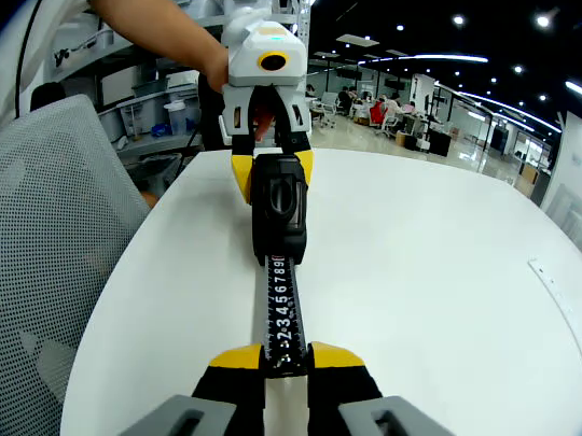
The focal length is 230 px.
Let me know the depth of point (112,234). 208 millimetres
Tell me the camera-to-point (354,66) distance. 4953 millimetres
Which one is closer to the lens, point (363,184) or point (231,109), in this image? point (231,109)
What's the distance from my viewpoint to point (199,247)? 217 millimetres
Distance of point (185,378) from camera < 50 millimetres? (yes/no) no
